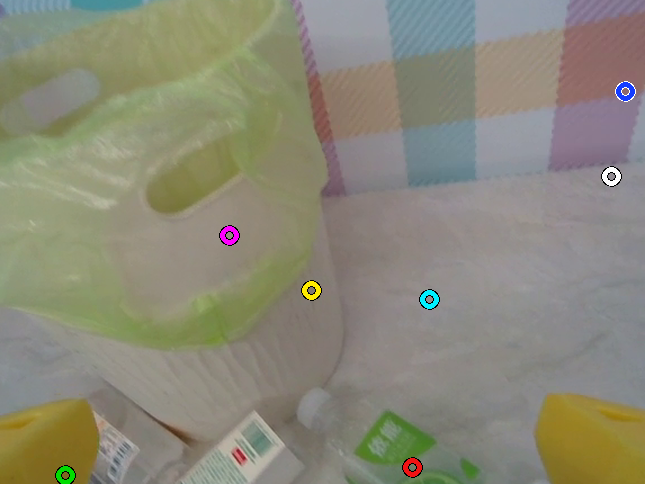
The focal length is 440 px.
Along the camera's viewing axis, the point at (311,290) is 33.1 centimetres out.
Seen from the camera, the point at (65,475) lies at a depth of 8.0 centimetres.
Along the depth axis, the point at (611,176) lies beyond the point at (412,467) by 24.2 centimetres.
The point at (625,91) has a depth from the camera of 49.9 centimetres.
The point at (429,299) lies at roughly 45.2 centimetres from the camera.
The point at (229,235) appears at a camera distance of 24.0 centimetres.
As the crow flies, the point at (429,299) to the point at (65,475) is 40.3 centimetres.
